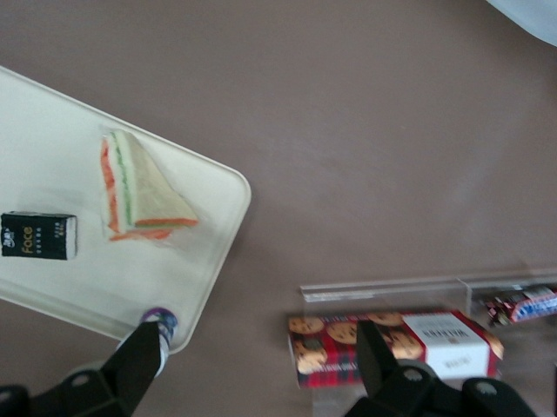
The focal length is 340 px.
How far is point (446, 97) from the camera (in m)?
0.46
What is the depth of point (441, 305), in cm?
48.7
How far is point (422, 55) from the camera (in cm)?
44.7
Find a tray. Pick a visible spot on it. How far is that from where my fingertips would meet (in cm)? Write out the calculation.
Where the fingertips would meet: pixel (261, 324), depth ≈ 15.5 cm
Tray: pixel (61, 278), depth ≈ 43.4 cm
Forward = object depth - fingertip depth = 43.4 - 15.5 = 27.9 cm
Right of the fingertips ≈ -27.9 cm
Down from the fingertips ≈ 3.8 cm
Distance = √(forward² + right² + down²) = √(27.9² + (-27.9)² + 3.8²) = 39.6 cm
